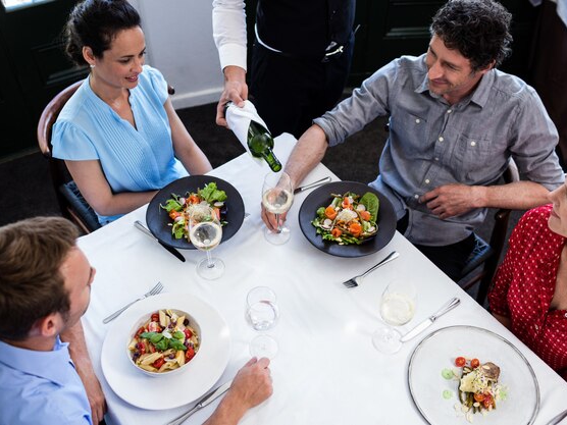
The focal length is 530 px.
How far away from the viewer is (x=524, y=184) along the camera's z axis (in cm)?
193

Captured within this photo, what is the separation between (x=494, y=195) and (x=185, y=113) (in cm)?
251

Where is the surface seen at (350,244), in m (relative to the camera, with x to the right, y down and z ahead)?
(0.21, 0.10, 1.66)

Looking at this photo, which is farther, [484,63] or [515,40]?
[515,40]

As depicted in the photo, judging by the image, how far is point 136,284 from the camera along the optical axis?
1.58 metres

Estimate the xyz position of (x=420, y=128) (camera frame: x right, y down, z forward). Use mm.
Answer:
(529, -322, 2042)

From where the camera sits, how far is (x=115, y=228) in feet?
5.67

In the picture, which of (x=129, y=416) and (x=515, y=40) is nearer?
(x=129, y=416)

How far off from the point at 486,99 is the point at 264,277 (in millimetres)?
1019

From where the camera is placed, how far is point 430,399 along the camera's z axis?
1335 mm

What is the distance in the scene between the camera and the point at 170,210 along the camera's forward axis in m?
1.73

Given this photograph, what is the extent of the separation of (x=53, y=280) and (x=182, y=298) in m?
0.41

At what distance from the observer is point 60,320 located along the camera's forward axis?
4.00 ft

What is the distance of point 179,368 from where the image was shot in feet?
4.35

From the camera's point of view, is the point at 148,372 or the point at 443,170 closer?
the point at 148,372

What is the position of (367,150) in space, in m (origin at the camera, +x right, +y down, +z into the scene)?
(0.57, -0.42, 3.60)

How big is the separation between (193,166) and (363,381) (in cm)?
132

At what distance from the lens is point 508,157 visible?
201 cm

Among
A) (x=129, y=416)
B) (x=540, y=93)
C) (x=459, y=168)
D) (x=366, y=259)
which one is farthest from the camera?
(x=540, y=93)

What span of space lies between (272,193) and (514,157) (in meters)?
0.96

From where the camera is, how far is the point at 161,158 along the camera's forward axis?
2.24 metres

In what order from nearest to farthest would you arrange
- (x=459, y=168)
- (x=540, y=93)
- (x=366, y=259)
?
1. (x=366, y=259)
2. (x=459, y=168)
3. (x=540, y=93)

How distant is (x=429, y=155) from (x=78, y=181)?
4.43 ft
